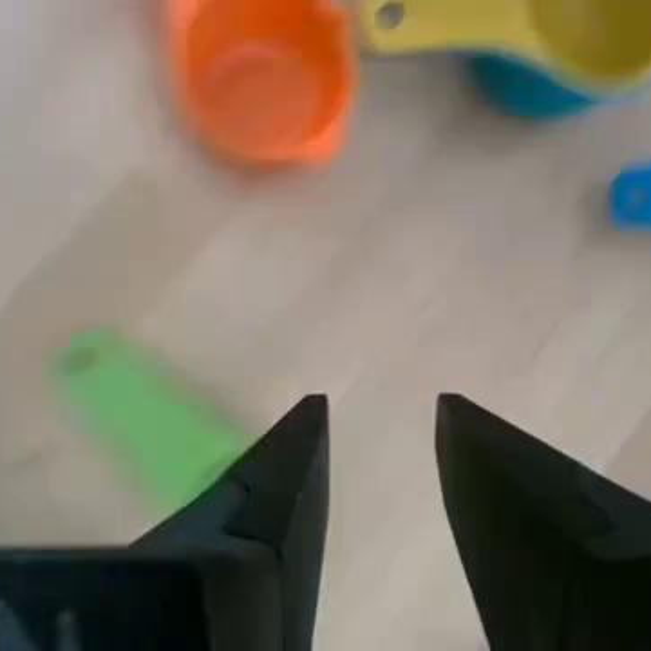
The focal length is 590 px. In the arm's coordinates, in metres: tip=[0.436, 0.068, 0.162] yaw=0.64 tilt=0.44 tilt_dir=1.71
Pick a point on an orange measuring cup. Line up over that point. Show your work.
Orange measuring cup: at (261, 51)
Spot straight below the gripper: (271, 370)
Gap right in the picture: about -0.007 m
Gap up in the picture: about 0.147 m
Picture right, in the arm's axes = (cos(yaw), sin(yaw)) = (cos(0.64), sin(0.64)) = (0.802, 0.597)
Picture up, in the arm's axes = (-sin(yaw), cos(yaw)) = (-0.597, 0.802)
Move = gap right * picture right + gap up * picture up = -0.007 * (0.802, 0.597) + 0.147 * (-0.597, 0.802) = (-0.093, 0.114) m
New position = tip + move = (0.436, 0.068) + (-0.093, 0.114) = (0.343, 0.182) m
Distance to move = sqrt((-0.093)^2 + 0.114^2) = 0.147 m
Lined up before moving (within 0.02 m)? 0.147 >= 0.02, so no
